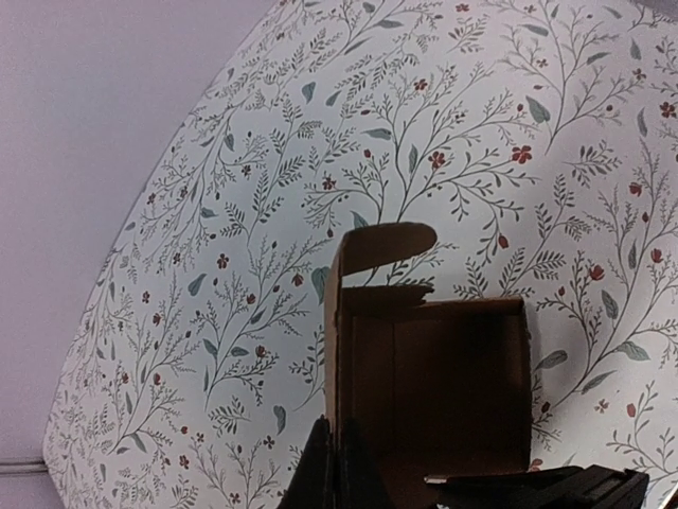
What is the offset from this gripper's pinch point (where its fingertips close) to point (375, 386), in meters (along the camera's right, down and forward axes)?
(0.029, 0.049, 0.162)

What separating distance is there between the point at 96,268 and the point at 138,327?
158 mm

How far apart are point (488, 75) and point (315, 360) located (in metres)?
0.313

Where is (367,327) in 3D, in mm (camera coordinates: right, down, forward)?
(23, 58, 265)

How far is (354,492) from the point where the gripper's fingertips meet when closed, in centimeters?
3.3

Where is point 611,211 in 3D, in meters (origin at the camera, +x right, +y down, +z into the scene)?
(0.218, -0.030, 0.228)

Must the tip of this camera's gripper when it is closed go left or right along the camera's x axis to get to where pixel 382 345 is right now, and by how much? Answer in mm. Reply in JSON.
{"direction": "right", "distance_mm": 35}

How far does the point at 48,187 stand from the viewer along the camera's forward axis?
0.375 m

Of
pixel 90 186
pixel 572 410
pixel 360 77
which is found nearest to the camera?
pixel 572 410

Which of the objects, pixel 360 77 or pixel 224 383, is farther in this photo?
pixel 360 77

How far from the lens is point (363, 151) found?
34.0 cm

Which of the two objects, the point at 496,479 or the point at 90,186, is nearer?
the point at 496,479

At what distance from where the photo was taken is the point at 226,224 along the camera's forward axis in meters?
0.392

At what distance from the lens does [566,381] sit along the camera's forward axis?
0.215 meters

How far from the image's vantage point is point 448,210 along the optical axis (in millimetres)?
289

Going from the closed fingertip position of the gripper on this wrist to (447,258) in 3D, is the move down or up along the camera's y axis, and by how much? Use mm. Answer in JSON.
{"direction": "up", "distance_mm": 45}

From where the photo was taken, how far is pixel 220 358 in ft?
1.141

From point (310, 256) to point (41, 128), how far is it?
38.2cm

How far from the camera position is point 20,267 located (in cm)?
38.2

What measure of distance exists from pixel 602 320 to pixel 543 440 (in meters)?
0.098

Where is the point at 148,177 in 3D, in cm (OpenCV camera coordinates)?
(-28.5, -10.9, 49.5)

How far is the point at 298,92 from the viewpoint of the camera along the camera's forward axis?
40.2 centimetres

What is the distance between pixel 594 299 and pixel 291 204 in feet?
0.941

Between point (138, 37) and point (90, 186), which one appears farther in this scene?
point (90, 186)

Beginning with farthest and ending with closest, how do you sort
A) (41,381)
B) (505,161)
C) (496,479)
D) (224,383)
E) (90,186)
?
(41,381) → (90,186) → (224,383) → (505,161) → (496,479)

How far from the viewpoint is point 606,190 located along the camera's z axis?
23.3 cm

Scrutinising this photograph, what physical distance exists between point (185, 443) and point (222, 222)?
0.843ft
